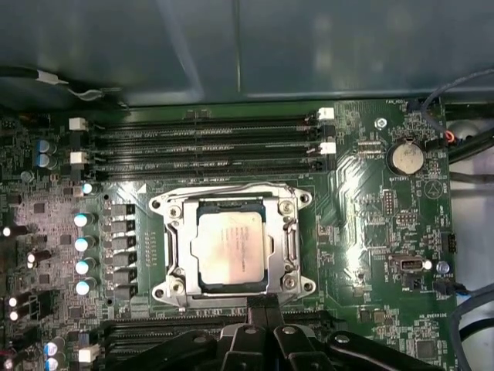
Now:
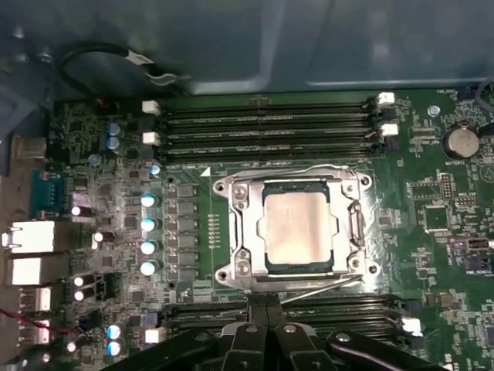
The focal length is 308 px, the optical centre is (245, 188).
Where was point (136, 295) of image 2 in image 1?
[74, 312]
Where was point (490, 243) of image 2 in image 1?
[424, 263]
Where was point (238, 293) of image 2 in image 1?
[174, 309]
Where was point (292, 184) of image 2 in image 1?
[229, 202]
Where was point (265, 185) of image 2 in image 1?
[200, 203]
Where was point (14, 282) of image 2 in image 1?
out of view
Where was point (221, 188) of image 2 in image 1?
[157, 206]
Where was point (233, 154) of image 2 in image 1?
[169, 170]
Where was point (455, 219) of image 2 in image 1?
[394, 236]
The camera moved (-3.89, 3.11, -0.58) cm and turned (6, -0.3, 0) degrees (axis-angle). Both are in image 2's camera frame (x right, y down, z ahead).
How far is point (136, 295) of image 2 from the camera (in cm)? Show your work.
Same point in image 1: (74, 312)
Lens distortion: small
Corrected for the turn = (74, 312) rotated by (-6, 0.3, 0) degrees = (68, 351)
Shift in x = 68 − 136 = -68 px
Pixels from centre = 68 − 245 = -177 px
Depth = (focal length × move right − pixels from centre × move ahead) ÷ shift = (308 × (-3.89) − (-177) × (-0.58)) ÷ (-68) = (-1198.12 − 102.66) ÷ (-68) = -1300.78 ÷ (-68) = 19.1 cm
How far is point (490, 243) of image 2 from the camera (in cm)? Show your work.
Same point in image 1: (424, 263)
Lens distortion: small
Corrected for the turn = (424, 263) rotated by (-6, 0.3, 0) degrees = (432, 298)
Shift in x = 432 − 490 = -58 px
Pixels from centre = 432 − 245 = 187 px
Depth = (focal length × move right − pixels from centre × move ahead) ÷ shift = (308 × (-3.89) − 187 × (-0.58)) ÷ (-58) = (-1198.12 − (-108.46)) ÷ (-58) = -1089.66 ÷ (-58) = 18.8 cm
